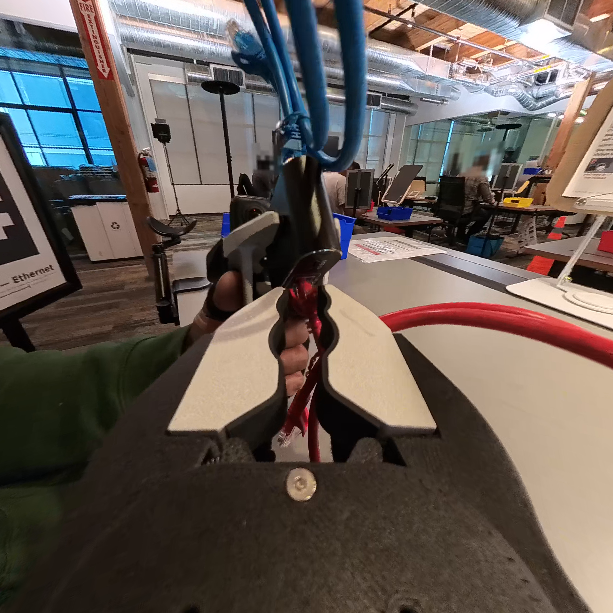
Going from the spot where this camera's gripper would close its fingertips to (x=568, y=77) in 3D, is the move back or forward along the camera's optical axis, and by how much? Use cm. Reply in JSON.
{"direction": "forward", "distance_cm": 442.7}

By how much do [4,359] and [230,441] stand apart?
1.091ft

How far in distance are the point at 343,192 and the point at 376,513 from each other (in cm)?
249.7

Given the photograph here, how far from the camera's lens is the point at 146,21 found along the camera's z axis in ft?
11.608

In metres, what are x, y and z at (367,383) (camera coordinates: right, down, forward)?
(0.018, 0.023, 0.075)

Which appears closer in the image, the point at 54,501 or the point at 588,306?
the point at 54,501

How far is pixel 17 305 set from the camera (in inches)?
17.57

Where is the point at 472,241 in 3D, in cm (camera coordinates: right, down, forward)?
(241.1, -94.6, 374.5)

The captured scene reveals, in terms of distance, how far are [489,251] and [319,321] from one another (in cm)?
445.8

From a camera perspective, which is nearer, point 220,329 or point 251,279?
point 220,329

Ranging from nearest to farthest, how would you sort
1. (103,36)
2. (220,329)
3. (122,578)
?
(122,578), (220,329), (103,36)

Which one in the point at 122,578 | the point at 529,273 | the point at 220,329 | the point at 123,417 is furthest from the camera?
the point at 529,273

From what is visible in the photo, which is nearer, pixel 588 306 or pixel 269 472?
pixel 269 472

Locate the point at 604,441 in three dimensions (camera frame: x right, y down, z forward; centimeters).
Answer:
(25.5, 11.5, 22.0)

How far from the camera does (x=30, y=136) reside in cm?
441.4

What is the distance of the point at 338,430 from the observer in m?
0.072

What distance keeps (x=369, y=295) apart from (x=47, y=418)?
0.441 metres

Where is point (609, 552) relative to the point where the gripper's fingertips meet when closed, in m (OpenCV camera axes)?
(0.184, 0.157, 0.011)

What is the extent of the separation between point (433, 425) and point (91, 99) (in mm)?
6919

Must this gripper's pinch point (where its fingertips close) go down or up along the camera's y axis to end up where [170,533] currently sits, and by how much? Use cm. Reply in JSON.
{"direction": "down", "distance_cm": 4.7}

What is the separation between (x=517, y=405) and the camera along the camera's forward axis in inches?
9.99

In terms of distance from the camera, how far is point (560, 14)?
2863 millimetres

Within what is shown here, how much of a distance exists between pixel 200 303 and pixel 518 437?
1.459 ft

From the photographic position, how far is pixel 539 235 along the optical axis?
4330 millimetres

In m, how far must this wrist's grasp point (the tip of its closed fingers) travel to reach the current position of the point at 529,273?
0.691

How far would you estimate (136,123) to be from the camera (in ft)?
15.886

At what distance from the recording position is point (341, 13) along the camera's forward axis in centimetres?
6.2
